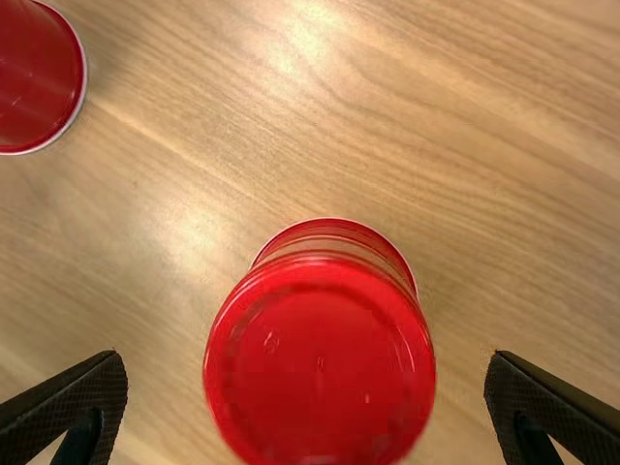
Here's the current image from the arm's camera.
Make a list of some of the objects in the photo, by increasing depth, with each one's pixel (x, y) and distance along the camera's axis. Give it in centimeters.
- red plastic cup: [322, 354]; 9.7 cm
- red plastic cup: [43, 62]; 20.2 cm

